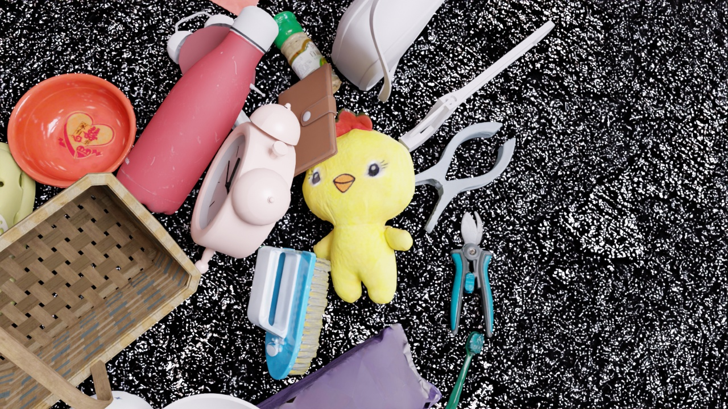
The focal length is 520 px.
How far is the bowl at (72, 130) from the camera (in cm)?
58.0
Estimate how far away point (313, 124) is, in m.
0.580
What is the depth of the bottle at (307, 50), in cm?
63.3
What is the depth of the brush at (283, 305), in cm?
54.5
